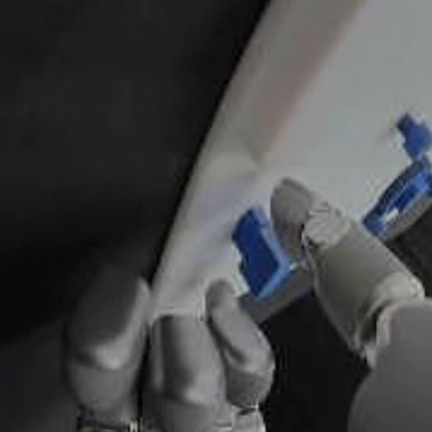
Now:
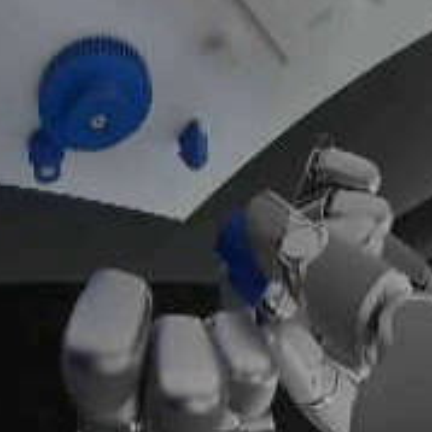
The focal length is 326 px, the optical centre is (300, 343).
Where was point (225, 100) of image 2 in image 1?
out of view
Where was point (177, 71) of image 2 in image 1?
out of view
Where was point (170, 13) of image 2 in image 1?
out of view
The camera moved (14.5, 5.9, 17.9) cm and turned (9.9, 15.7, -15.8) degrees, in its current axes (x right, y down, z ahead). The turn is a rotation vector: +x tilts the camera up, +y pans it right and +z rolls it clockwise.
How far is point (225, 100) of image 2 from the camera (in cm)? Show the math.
Same point in image 1: out of view, so can't triangulate
Estimated depth ≈ 19.2 cm
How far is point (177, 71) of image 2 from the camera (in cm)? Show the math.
Same point in image 1: out of view, so can't triangulate
Estimated depth ≈ 15.3 cm
